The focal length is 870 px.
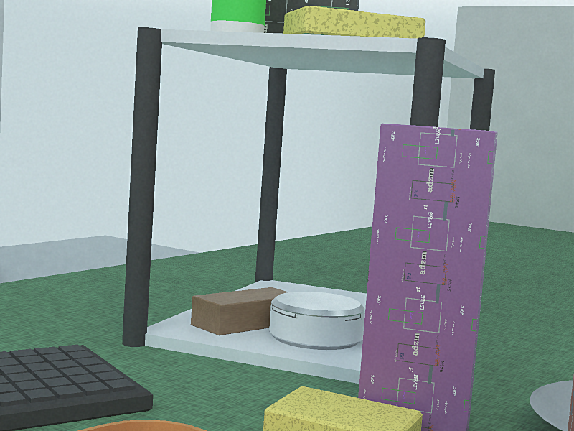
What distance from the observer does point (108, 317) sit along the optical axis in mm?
853

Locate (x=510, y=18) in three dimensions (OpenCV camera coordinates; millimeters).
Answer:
(502, -442, 1941)

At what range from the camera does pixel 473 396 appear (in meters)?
0.686

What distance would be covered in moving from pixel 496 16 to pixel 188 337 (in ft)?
4.705

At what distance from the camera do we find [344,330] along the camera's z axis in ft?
2.465

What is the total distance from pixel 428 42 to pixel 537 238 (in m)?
1.185

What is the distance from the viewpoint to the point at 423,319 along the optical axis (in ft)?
1.813

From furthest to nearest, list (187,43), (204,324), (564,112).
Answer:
(564,112) → (204,324) → (187,43)

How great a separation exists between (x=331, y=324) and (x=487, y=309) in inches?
13.42

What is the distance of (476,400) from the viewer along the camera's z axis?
67.6cm

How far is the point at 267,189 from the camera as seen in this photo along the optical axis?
3.382 ft

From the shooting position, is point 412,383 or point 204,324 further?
point 204,324

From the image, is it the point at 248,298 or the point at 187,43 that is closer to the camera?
the point at 187,43

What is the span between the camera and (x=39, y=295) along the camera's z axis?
928 millimetres

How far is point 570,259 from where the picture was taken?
4.843 ft

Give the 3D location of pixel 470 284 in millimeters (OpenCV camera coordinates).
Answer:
(115, 43, 543)

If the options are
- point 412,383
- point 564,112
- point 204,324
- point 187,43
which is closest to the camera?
point 412,383

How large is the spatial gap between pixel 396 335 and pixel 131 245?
0.932 ft

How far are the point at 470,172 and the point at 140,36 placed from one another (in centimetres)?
32.9

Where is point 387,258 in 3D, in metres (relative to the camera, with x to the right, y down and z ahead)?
(0.064, 0.027, 0.555)

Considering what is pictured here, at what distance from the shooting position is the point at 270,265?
3.425 feet

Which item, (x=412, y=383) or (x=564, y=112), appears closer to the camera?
(x=412, y=383)

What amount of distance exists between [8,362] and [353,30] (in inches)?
15.40
